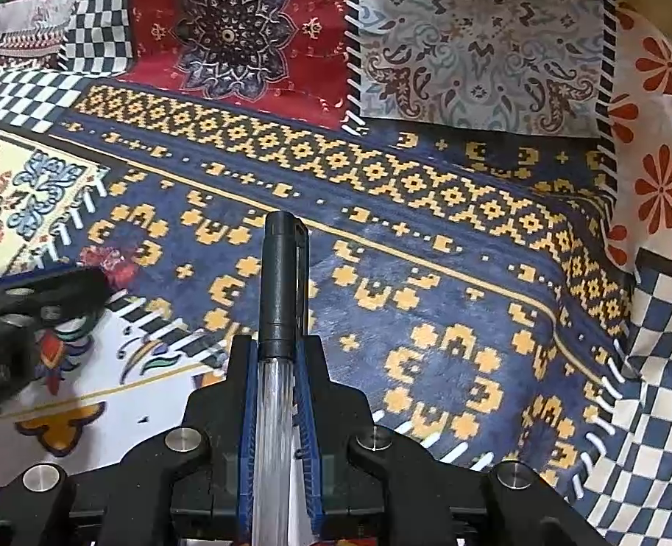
Point (595,259) lies at roughly 0.19 metres from the camera.
The straight-line distance between point (595,259) and point (381,240) is 0.11 metres.
Point (633,244) lies at a distance from point (337,281) of about 0.15 metres.
Along the camera's viewing axis, point (283,120) is 0.21 metres out.
Point (633,244) is at a depth of 0.19 metres.
The camera is separated from point (364,493) by 0.07 metres.
